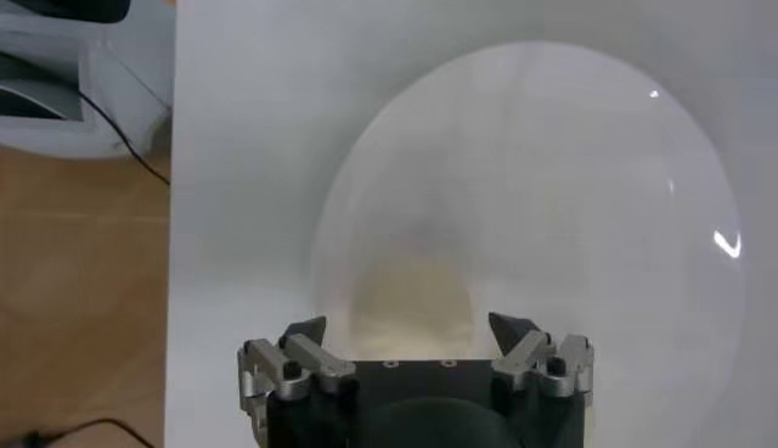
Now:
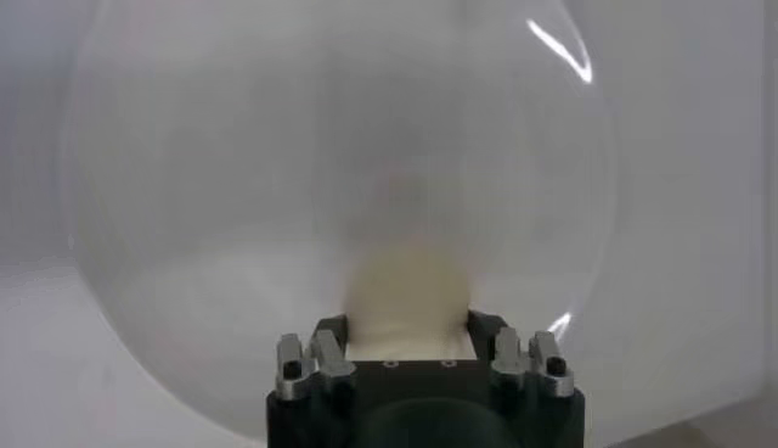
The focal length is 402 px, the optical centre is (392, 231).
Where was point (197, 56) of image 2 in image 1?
[421, 169]
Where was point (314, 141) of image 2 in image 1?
[493, 244]
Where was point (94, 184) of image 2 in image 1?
[331, 260]
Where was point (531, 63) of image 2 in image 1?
[682, 199]
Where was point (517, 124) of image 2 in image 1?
[660, 248]
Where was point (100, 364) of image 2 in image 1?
hidden
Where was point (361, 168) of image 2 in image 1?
[525, 270]
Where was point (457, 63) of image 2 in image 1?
[617, 192]
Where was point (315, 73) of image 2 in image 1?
[504, 189]
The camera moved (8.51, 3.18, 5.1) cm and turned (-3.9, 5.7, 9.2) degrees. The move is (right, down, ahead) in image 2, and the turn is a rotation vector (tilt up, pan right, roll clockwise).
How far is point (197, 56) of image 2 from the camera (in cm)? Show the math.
Match in image 1: (421, 169)
Lens distortion: small
With the camera's turn undone = (421, 169) rotated by (3.9, -5.7, -9.2) degrees = (369, 140)
Shift in x = 369 - 197 = 172 px
Pixels from centre = 369 - 392 = -23 px
Depth = (focal length · move right - pixels from centre · move ahead) / shift = (402 · 8.51 - (-23) · 5.1) / 172 = (3421.02 - (-117.3)) / 172 = 3538.32 / 172 = 20.6 cm
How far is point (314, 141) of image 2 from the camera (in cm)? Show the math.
Match in image 1: (493, 244)
Lens distortion: small
With the camera's turn undone = (493, 244) rotated by (3.9, -5.7, -9.2) degrees = (450, 204)
Shift in x = 450 - 314 = 136 px
Pixels from centre = 450 - 392 = 58 px
Depth = (focal length · move right - pixels from centre · move ahead) / shift = (402 · 8.51 - 58 · 5.1) / 136 = (3421.02 - 295.8) / 136 = 3125.22 / 136 = 23.0 cm
